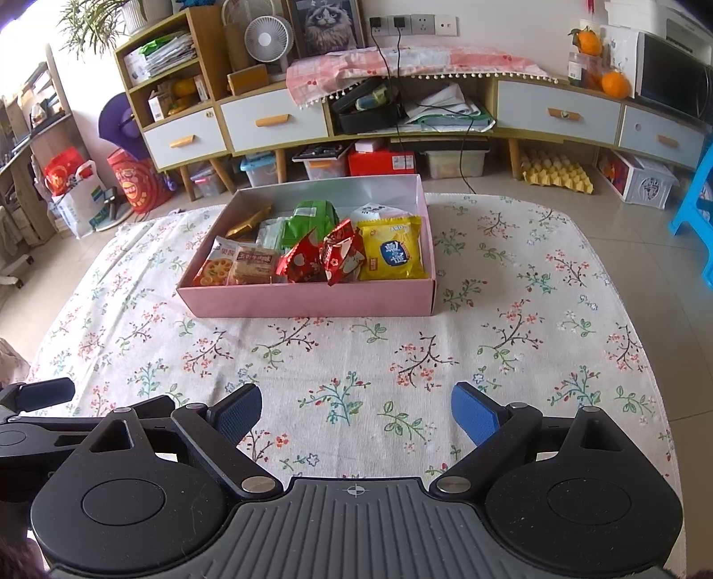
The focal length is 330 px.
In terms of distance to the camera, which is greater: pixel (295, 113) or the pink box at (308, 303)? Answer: Pixel (295, 113).
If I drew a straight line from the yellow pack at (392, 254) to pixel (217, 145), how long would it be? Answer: ~1088 mm.
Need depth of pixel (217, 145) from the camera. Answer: ~1049 mm.
